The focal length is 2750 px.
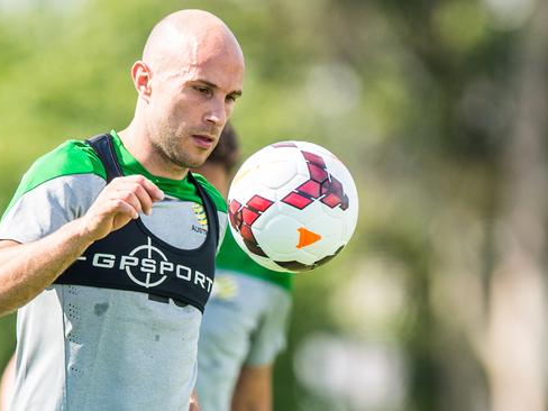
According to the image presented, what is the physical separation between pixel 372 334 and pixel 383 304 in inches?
29.1

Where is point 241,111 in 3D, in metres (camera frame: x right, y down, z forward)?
(-0.52, -1.51, 44.35)

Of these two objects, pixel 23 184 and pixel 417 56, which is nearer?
pixel 23 184

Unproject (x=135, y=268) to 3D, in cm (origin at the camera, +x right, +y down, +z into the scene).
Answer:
(-47, 21, 923)

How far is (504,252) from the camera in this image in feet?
184

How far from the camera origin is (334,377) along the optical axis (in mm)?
53335

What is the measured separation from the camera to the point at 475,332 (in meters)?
57.6

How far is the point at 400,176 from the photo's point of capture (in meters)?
57.0

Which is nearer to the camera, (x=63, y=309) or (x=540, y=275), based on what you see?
(x=63, y=309)

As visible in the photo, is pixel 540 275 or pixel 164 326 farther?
pixel 540 275

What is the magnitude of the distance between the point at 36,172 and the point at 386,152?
1899 inches

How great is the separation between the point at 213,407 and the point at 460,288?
4386 centimetres

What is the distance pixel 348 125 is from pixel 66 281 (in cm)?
4687

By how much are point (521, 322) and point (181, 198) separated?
1784 inches

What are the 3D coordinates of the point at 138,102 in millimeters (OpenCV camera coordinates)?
(-487, -370, 9912)

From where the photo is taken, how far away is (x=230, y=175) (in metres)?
14.7

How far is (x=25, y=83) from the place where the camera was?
144ft

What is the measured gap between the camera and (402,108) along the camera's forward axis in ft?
187

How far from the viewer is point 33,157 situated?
37942 millimetres

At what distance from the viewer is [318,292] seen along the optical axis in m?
43.4

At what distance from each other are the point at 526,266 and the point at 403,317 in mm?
6921
